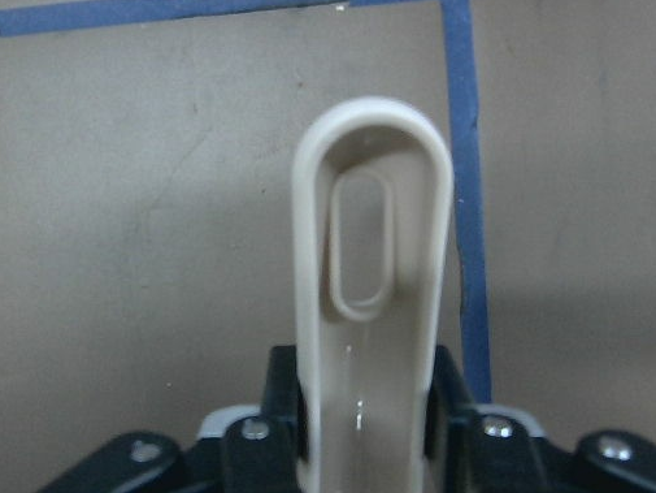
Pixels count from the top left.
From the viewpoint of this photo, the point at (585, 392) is 220 millimeters away.
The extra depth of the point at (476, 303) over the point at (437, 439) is 89 millimeters.
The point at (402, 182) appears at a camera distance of 135 millimeters.
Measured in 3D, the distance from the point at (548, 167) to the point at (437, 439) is 123 millimeters.
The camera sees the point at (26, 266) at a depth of 228 millimeters.
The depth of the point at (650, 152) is 214 millimeters.
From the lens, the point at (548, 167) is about 216 millimeters away.
